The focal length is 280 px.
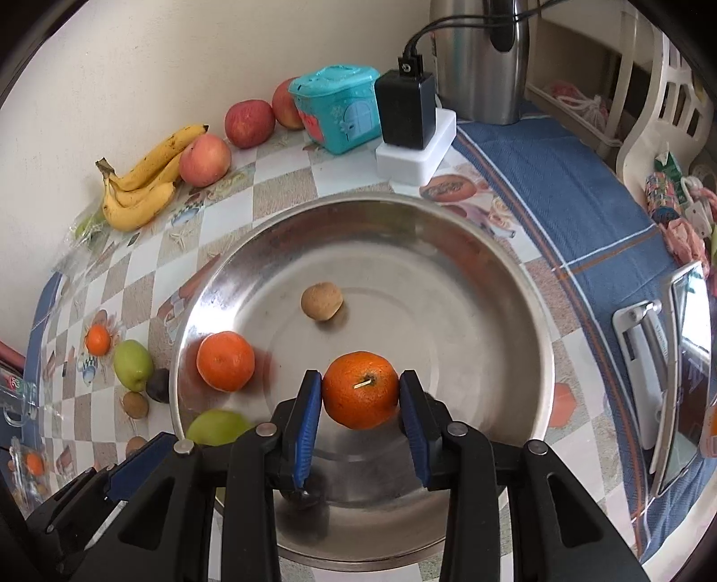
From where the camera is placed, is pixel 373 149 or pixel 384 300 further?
pixel 373 149

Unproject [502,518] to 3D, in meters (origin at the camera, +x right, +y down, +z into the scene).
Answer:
(0.087, 0.126, 0.111)

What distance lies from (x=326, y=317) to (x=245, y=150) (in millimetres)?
306

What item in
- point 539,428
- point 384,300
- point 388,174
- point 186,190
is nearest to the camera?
point 539,428

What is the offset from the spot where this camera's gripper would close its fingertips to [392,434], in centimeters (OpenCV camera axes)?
(2.0, 3.7, 1.8)

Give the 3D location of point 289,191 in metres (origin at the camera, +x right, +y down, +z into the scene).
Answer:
(-0.067, -0.116, 0.249)

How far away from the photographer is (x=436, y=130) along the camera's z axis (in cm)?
21.4

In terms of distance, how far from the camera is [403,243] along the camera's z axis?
0.187m

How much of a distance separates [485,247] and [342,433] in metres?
0.141

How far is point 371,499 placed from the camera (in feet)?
0.431

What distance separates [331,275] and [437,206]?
8.9 centimetres

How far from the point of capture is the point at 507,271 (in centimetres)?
14.0

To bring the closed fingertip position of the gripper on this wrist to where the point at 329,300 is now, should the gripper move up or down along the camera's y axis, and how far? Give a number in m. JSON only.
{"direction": "up", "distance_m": 0.041}

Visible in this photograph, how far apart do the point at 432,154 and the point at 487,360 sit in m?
0.176

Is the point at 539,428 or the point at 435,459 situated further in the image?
the point at 539,428

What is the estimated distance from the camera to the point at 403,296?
7.15 inches

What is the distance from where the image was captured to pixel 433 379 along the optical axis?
156 mm

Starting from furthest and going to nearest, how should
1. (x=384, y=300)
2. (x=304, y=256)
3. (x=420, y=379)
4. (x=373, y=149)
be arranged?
(x=373, y=149), (x=304, y=256), (x=384, y=300), (x=420, y=379)

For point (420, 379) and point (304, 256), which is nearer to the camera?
point (420, 379)

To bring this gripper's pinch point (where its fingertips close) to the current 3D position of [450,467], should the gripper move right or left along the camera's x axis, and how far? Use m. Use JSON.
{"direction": "right", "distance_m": 0.026}

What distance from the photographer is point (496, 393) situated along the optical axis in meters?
0.138

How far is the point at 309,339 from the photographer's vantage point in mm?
182

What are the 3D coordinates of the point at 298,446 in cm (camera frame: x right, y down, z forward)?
(-1.8, 4.1, 7.4)

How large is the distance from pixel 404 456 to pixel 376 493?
0.028 metres

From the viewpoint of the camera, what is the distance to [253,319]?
0.194 m

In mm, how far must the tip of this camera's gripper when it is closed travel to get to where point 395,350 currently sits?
46

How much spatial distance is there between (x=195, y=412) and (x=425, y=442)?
15.3 centimetres
